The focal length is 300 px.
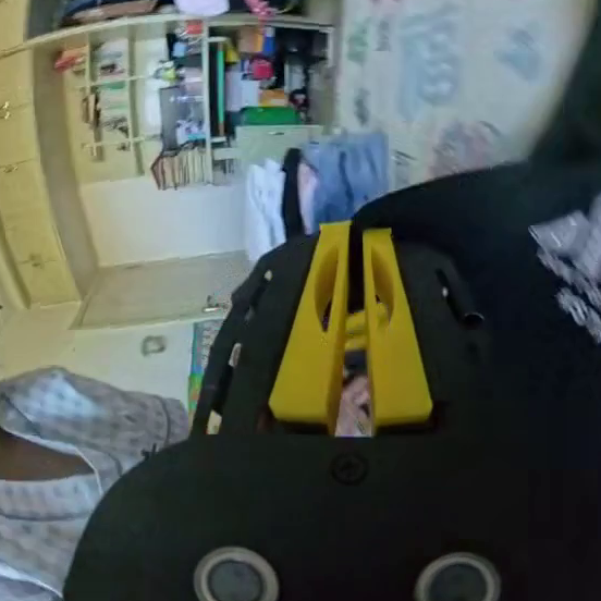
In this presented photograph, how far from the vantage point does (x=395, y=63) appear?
0.422 m

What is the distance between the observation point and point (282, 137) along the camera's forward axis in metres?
2.333

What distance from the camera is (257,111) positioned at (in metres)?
2.363

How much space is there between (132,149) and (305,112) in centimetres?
177.8

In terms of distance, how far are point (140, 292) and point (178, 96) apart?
76.73 inches

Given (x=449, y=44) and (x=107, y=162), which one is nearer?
(x=449, y=44)

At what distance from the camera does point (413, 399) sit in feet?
0.209

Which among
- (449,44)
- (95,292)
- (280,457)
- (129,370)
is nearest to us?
(280,457)

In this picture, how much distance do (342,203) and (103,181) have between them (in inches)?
128.00

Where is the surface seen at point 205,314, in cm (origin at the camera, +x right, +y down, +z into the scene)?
(-88.2, 14.3, 282.4)

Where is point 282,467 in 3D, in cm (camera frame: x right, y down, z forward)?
(-0.4, 3.1, 5.4)

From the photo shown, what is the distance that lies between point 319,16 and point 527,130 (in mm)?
2484

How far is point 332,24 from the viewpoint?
5.468 feet

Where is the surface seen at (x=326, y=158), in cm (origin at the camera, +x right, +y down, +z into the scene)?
(4.5, -27.8, 55.8)

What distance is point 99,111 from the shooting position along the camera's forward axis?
7.344 feet

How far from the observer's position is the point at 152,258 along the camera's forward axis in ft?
11.447

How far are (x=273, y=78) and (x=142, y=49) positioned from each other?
51.82 inches

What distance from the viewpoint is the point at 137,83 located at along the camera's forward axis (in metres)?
2.185

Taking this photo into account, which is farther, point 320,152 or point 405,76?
point 320,152

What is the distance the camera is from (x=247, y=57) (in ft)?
6.702

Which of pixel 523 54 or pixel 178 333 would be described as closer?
pixel 523 54

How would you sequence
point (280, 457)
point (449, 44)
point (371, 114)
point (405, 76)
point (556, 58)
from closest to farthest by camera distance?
point (280, 457)
point (556, 58)
point (449, 44)
point (405, 76)
point (371, 114)

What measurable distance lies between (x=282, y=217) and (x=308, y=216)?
0.057 meters
